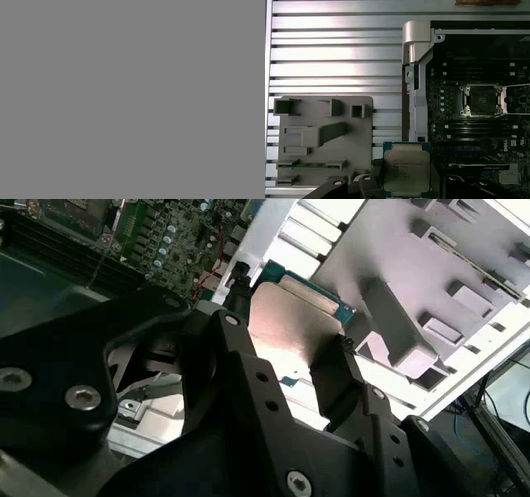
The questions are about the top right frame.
Input: Exceeds 0.06 m in width: the open cpu socket at pixel (482, 99)? Write 1 for yes and 0 for no.
Output: 1
Input: The open cpu socket at pixel (482, 99) or the grey plastic fixture at pixel (322, 136): which one is farther away from the camera?
Output: open cpu socket
